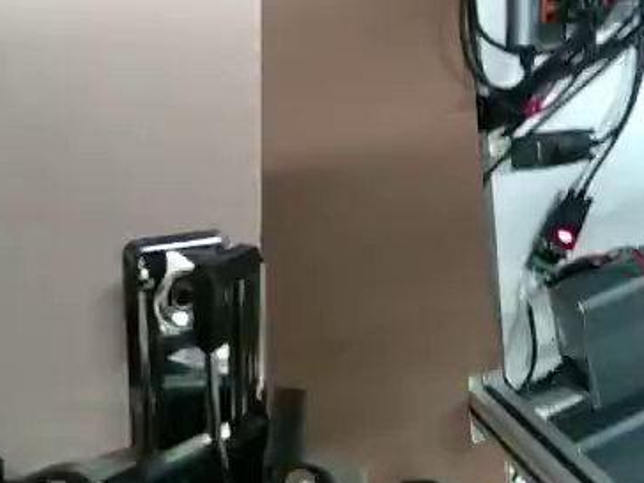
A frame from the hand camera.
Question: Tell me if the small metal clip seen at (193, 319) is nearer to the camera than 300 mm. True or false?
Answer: True.

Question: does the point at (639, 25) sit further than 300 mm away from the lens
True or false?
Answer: True.

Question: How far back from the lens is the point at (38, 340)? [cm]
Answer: About 12.3 cm.

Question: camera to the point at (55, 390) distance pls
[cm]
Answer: About 12.5 cm.

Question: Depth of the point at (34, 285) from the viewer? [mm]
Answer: About 121 mm.

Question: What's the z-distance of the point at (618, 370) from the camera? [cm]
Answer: About 68.6 cm.

